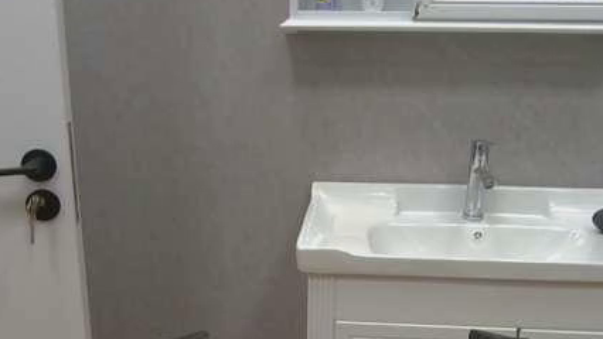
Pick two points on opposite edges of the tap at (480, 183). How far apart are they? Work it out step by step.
Actual size ≈ 19.7 cm
Edges: (476, 221), (486, 140)
Size in pixels = √((486 − 476)² + (221 − 140)²) = 82 px
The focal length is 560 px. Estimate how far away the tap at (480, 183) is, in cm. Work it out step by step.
Depth = focal length × actual size ÷ size in pixels = 560 × 19.7 ÷ 82 = 134.5 cm
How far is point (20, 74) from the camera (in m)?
0.849
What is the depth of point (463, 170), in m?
1.403
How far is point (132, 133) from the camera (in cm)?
143.4
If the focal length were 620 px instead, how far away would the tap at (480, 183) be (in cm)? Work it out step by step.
Depth = focal length × actual size ÷ size in pixels = 620 × 19.7 ÷ 82 = 149.0 cm
